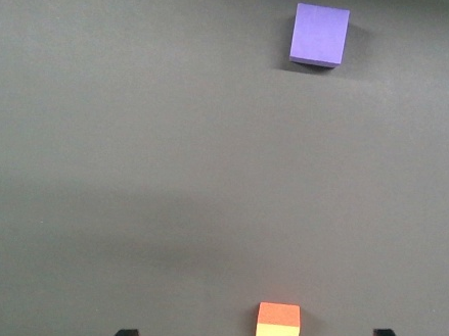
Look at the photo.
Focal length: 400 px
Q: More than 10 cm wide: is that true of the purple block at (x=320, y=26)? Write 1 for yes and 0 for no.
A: 0
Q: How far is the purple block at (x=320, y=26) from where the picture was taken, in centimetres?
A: Relative to the camera, the purple block at (x=320, y=26) sits at a depth of 46.0 cm.
